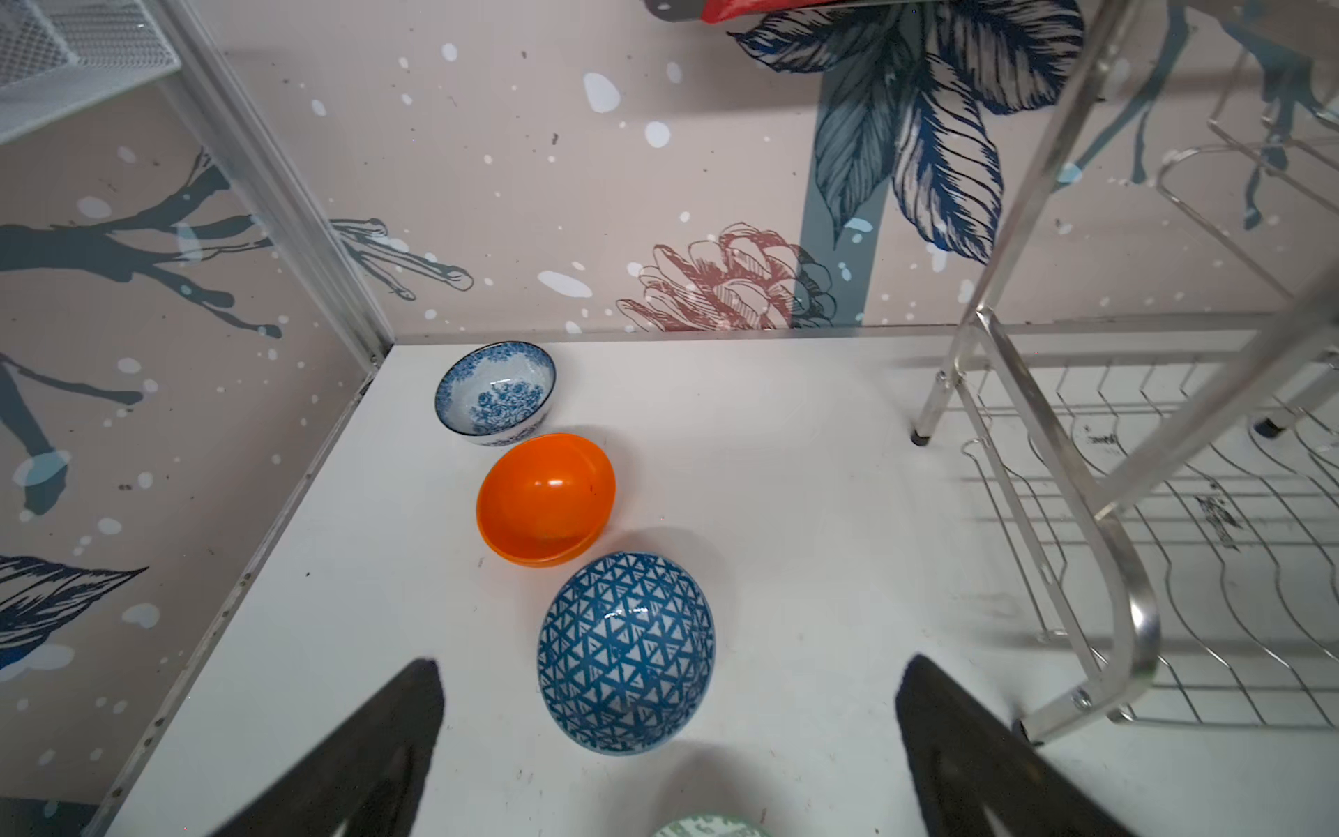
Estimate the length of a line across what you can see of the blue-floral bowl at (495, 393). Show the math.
Actual size ~ 10.8 cm
Edge pixels: (472, 440), (521, 342)
Apparent size = sqrt((521 - 472)**2 + (440 - 342)**2) = 110 px
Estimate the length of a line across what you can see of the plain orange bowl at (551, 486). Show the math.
Actual size ~ 10.6 cm
Edge pixels: (494, 464), (598, 534)
Apparent size = sqrt((598 - 494)**2 + (534 - 464)**2) = 125 px
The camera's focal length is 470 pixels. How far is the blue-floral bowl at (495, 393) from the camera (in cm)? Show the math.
Distance from the camera = focal length * actual size / apparent size = 470 * 10.8 / 110 = 46.1 cm
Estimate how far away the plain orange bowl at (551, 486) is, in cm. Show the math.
Distance from the camera = focal length * actual size / apparent size = 470 * 10.6 / 125 = 39.9 cm
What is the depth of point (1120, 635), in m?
0.223
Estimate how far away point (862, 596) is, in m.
0.371
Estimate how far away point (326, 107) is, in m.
0.448
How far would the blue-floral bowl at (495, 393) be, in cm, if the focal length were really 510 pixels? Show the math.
Distance from the camera = focal length * actual size / apparent size = 510 * 10.8 / 110 = 50.1 cm
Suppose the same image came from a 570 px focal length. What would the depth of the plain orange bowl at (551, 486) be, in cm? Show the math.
Distance from the camera = focal length * actual size / apparent size = 570 * 10.6 / 125 = 48.3 cm
